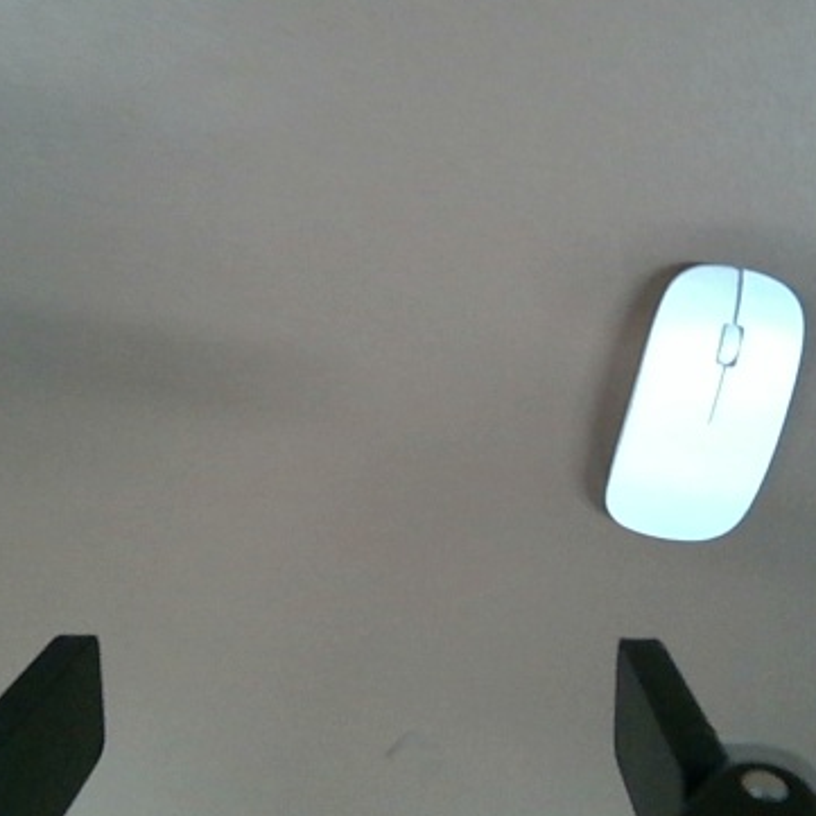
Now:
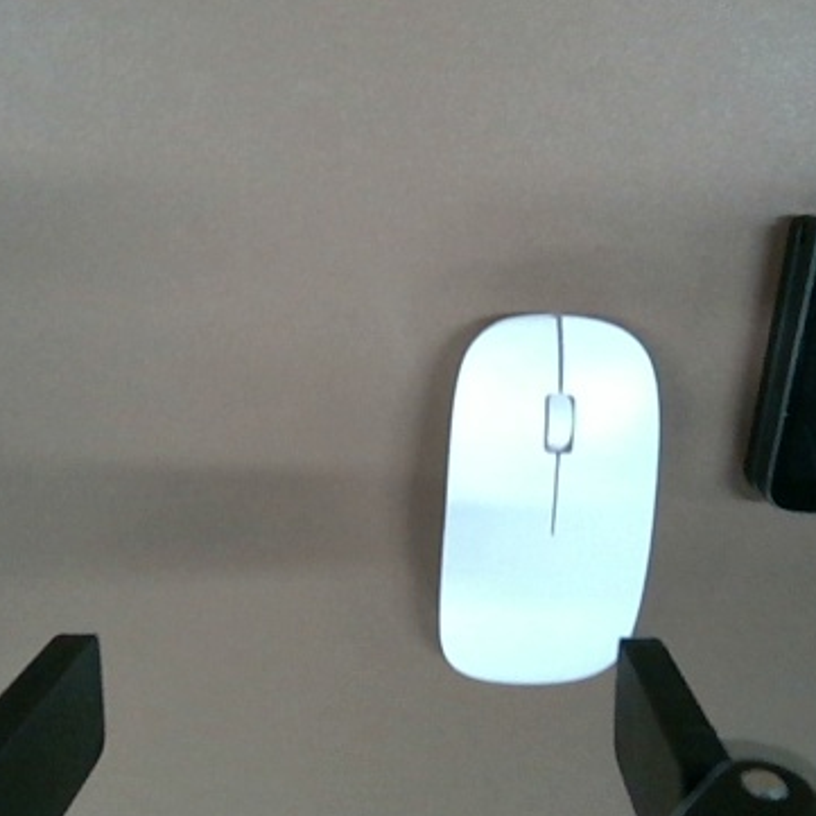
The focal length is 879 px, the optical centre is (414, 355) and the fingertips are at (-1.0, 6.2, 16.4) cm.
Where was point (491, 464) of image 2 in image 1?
[672, 365]
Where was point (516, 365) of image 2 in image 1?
[705, 297]
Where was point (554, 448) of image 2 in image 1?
[722, 362]
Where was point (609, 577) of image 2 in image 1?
[743, 464]
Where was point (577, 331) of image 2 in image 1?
[753, 282]
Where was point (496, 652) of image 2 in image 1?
[647, 509]
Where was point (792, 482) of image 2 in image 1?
out of view
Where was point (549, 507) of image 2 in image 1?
[710, 403]
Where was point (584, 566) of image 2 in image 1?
[727, 450]
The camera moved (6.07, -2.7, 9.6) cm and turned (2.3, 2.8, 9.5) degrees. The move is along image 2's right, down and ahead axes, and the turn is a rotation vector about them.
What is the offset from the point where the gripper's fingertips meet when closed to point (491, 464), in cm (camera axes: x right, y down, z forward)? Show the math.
Match in image 1: (672, 365)
Lens distortion: small
With the camera's turn undone = (672, 365) rotated by (-2.3, -2.8, -9.5) degrees = (627, 361)
Disparity in x = 627 - 491 = 136 px
Pixels from centre = 627 - 414 = 213 px
Depth = (focal length * move right - pixels from centre * move ahead) / disparity = (879 * 6.07 - 213 * 9.6) / 136 = (5335.53 - 2044.8) / 136 = 3290.73 / 136 = 24.2 cm
Right of the camera = (x - centre x) * depth / focal length = (491 - 414) * 24.2 / 879 = 2.1 cm
Down from the camera = (y - centre y) * depth / focal length = (464 - 355) * 24.2 / 879 = 3.0 cm
Offset = (right, down, depth) - fingertips = (2.1, 3.0, 24.2) - (-1.0, 6.2, 16.4) = (3.1, -3.2, 7.8) cm
If I closed now, would that point be between the fingertips? no
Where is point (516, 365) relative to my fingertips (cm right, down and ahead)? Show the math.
Match in image 1: (705, 297)
Lens distortion: small
With the camera's turn undone = (705, 297) rotated by (-2.3, -2.8, -9.5) degrees = (647, 290)
Disparity in x = 647 - 516 = 131 px
Pixels from centre = 647 - 414 = 233 px
Depth = (focal length * move right - pixels from centre * move ahead) / disparity = (879 * 6.07 - 233 * 9.6) / 131 = (5335.53 - 2236.8) / 131 = 3098.73 / 131 = 23.7 cm
Right of the camera = (x - centre x) * depth / focal length = (516 - 414) * 23.7 / 879 = 2.8 cm
Down from the camera = (y - centre y) * depth / focal length = (365 - 355) * 23.7 / 879 = 0.3 cm
Offset = (right, down, depth) - fingertips = (2.8, 0.3, 23.7) - (-1.0, 6.2, 16.4) = (3.8, -5.9, 7.3) cm
If I closed now, would that point be between the fingertips? no
